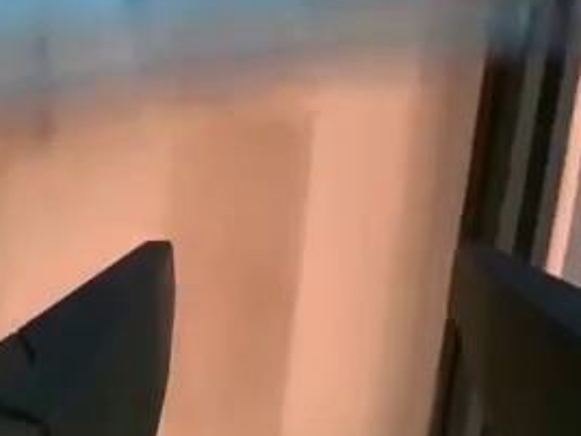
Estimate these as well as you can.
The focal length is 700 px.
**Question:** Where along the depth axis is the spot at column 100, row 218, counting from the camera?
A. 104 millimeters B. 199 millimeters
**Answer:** B

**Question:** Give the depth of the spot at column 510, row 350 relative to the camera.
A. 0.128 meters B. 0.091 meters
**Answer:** B

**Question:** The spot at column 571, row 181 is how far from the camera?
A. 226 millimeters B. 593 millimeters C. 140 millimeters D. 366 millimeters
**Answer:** A

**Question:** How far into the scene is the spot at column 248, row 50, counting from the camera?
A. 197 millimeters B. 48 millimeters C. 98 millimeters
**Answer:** A

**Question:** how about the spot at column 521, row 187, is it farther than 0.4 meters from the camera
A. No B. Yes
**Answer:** A

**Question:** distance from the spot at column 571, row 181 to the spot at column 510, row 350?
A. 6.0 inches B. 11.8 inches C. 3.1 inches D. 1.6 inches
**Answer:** A

